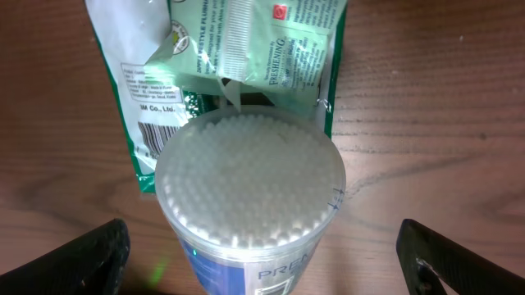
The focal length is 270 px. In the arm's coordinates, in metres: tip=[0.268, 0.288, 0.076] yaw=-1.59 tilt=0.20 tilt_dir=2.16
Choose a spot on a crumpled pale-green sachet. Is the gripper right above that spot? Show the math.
Crumpled pale-green sachet: at (255, 41)
Spot straight below the gripper: (259, 244)
Offset right in the picture ≈ -0.011 m
Offset up in the picture ≈ 0.059 m
Picture right, in the arm's axes = (cos(yaw), sin(yaw)) = (cos(-1.59), sin(-1.59)) = (-0.019, -1.000)
Picture up, in the arm's axes = (-sin(yaw), cos(yaw)) = (1.000, -0.019)
Move = offset right * picture right + offset up * picture up = -0.011 * (-0.019, -1.000) + 0.059 * (1.000, -0.019) = (0.059, 0.010) m
Target = tip + move = (0.268, 0.288) + (0.059, 0.010) = (0.327, 0.298) m
Distance to move = sqrt(0.059^2 + 0.010^2) = 0.060 m
Lined up (within 0.02 m)? 0.060 >= 0.02, so no
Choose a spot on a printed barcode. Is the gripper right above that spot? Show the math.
Printed barcode: at (157, 134)
Spot straight below the gripper: (259, 244)
Offset right in the picture ≈ -0.080 m
Offset up in the picture ≈ -0.003 m
Picture right, in the arm's axes = (cos(yaw), sin(yaw)) = (cos(-1.59), sin(-1.59)) = (-0.019, -1.000)
Picture up, in the arm's axes = (-sin(yaw), cos(yaw)) = (1.000, -0.019)
Move = offset right * picture right + offset up * picture up = -0.080 * (-0.019, -1.000) + (-0.003) * (1.000, -0.019) = (-0.001, 0.080) m
Target = tip + move = (0.268, 0.288) + (-0.001, 0.080) = (0.267, 0.368) m
Distance to move = sqrt((-0.001)^2 + 0.080^2) = 0.080 m
Lined up (within 0.02 m)? 0.080 >= 0.02, so no
